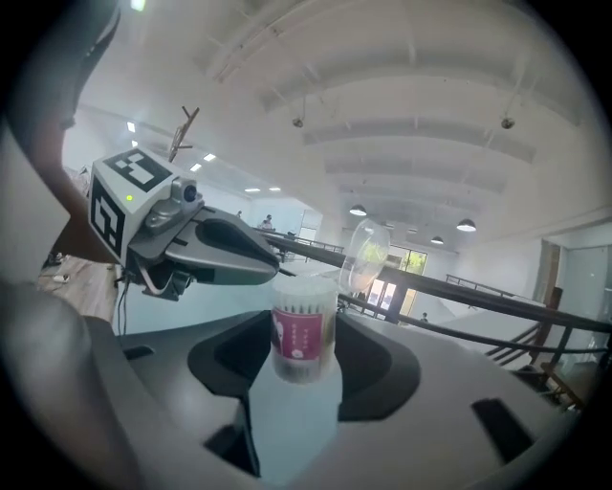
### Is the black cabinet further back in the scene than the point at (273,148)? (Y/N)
There isn't a black cabinet in this view.

### Measure the straight-line distance from the point at (246,250) to the point at (314,117). Tell me briefly.
Roughly 4.0 m.

### Checking: how far is the point at (260,154) from my camera right now? Tell me briefly.
The depth is 3.2 m.

### From where the camera is, is the point at (407,138) the more distant one compared to the cotton swab container? (Y/N)
Y

